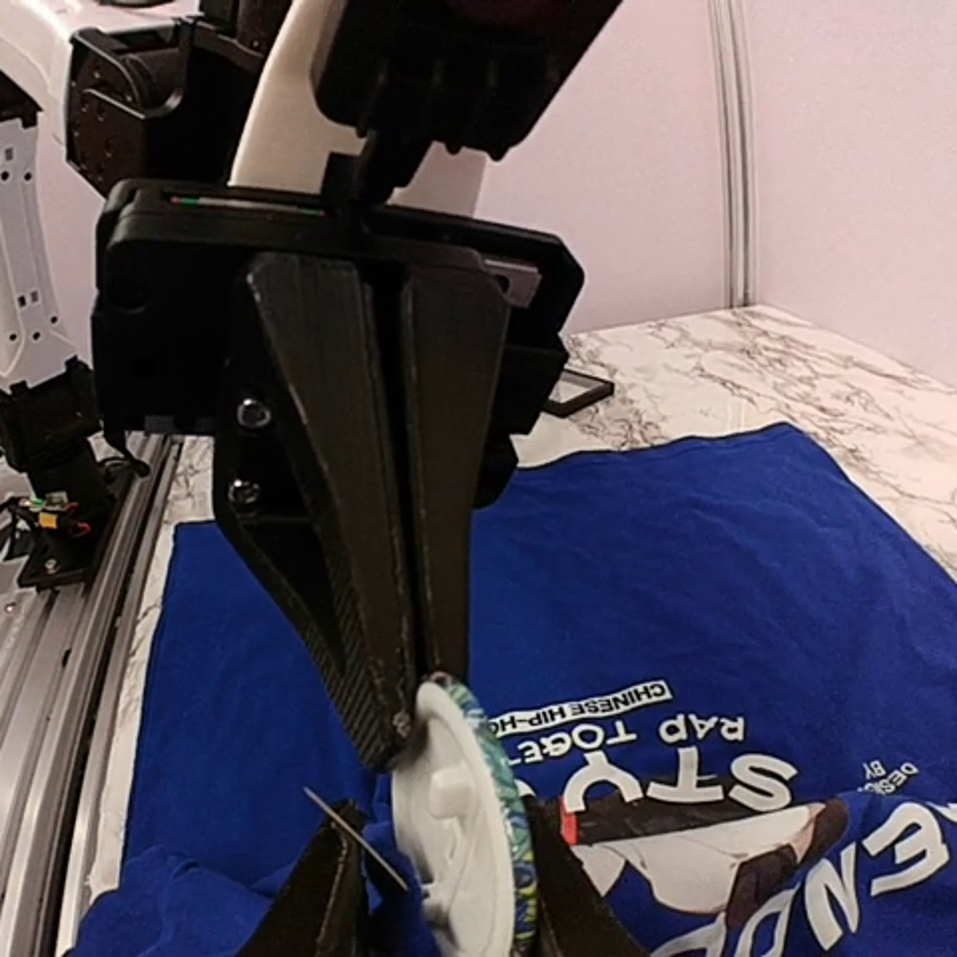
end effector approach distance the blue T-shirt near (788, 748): 0.106 m.
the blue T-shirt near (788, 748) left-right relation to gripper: Right.
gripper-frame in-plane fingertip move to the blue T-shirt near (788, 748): 0.149 m right / 0.115 m down.
